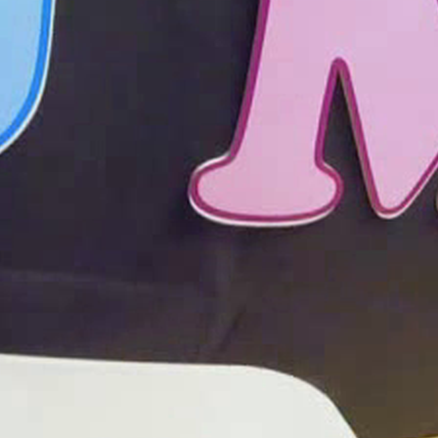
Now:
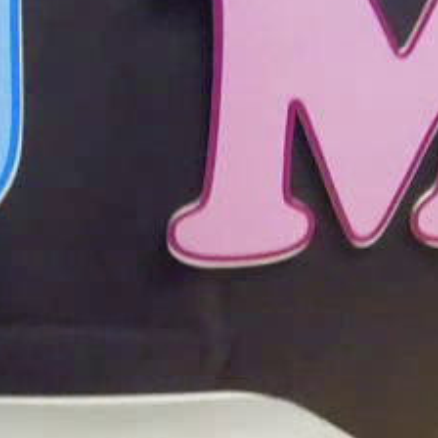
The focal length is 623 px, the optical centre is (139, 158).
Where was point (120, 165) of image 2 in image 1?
[146, 111]
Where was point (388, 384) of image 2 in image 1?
[388, 363]
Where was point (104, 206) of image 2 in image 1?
[126, 152]
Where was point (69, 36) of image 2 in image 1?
out of view
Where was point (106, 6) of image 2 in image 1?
out of view
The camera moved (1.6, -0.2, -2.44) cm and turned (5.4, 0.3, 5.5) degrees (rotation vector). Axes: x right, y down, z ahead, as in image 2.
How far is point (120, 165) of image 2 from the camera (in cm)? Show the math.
Same point in image 1: (146, 111)
Lens distortion: too large to triangulate
Depth ≈ 47.2 cm
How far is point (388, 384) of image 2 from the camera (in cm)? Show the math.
Same point in image 1: (388, 363)
Lens distortion: too large to triangulate
Depth ≈ 56.6 cm
